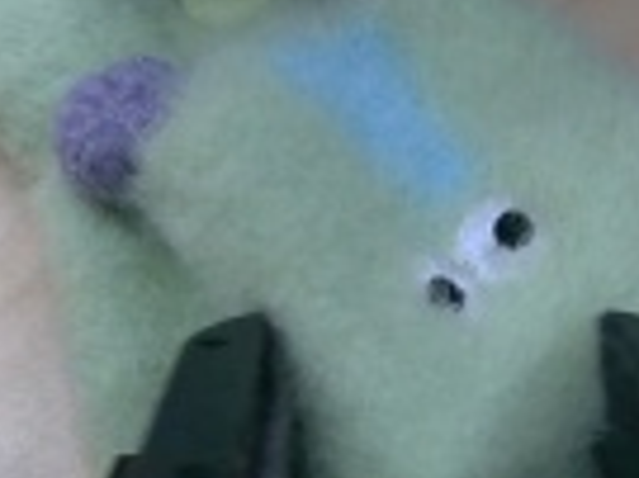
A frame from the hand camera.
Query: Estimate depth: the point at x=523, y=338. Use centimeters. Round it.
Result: 9
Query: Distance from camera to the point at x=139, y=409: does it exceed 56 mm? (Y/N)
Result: Y
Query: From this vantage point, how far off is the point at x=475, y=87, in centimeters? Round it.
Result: 10
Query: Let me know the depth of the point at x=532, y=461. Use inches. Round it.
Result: 3
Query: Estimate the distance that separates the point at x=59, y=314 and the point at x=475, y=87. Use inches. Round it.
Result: 2
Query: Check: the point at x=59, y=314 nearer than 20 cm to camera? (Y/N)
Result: Y
